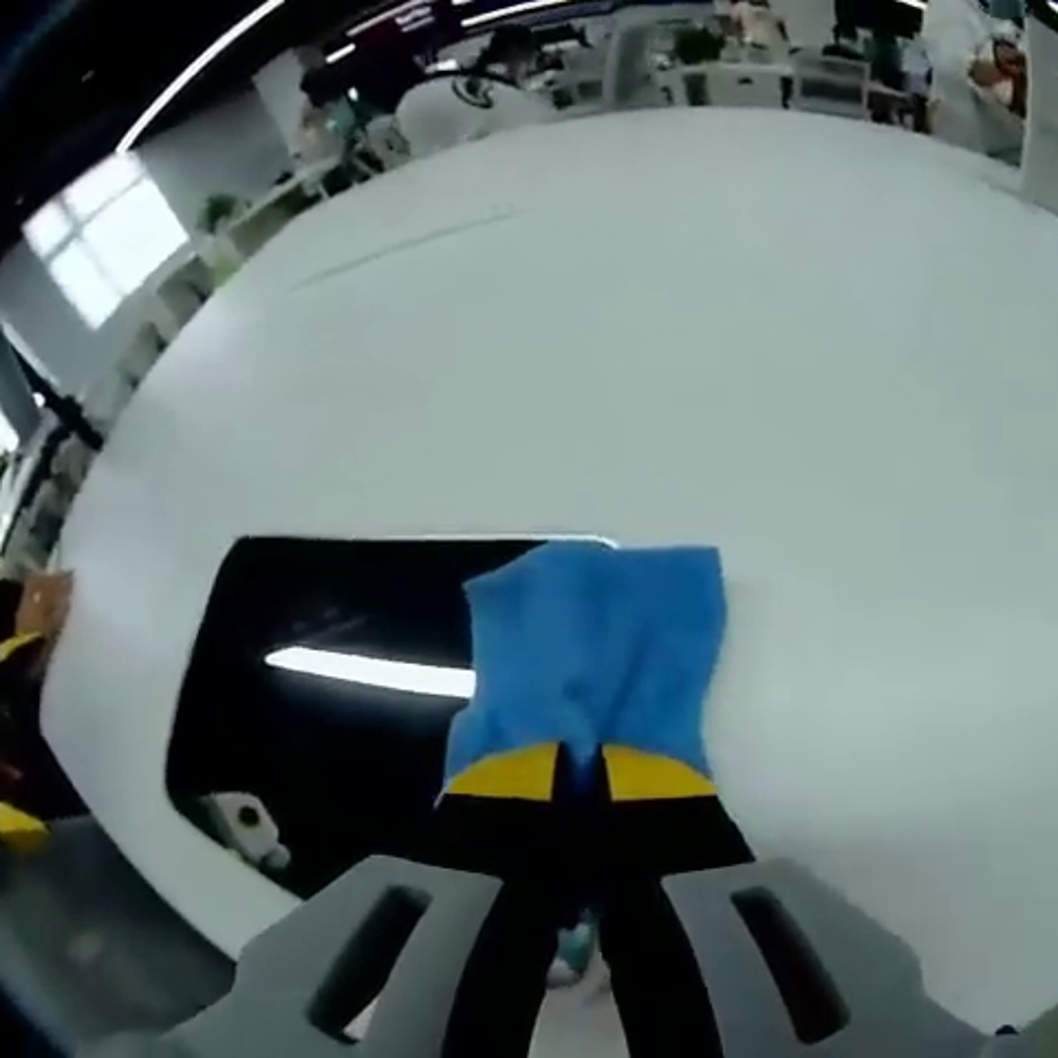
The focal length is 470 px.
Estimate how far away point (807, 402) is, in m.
0.180
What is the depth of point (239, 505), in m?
0.252
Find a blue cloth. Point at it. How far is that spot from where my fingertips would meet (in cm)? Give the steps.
Where the fingertips would meet: pixel (592, 726), depth ≈ 12.8 cm
Blue cloth: pixel (598, 640), depth ≈ 11.1 cm
Ahead = object depth − fingertip depth = 11.1 − 12.8 = -1.7 cm
Right of the fingertips ≈ -0.1 cm
Down from the fingertips ≈ -3.0 cm
Total distance = √(ahead² + right² + down²) = √((-1.7)² + (-0.1)² + (-3.0)²) = 3.4 cm
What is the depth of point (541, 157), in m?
0.497
